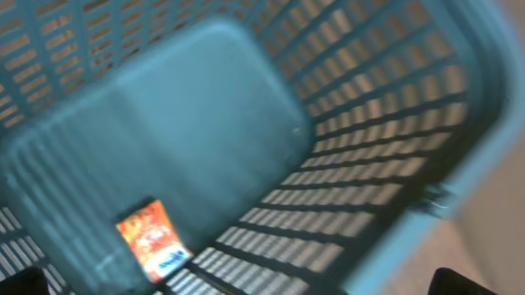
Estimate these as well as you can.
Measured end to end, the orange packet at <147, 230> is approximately 73 millimetres.
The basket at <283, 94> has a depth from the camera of 494 millimetres.
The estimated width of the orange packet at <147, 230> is 48 millimetres.
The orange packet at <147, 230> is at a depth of 381 millimetres.
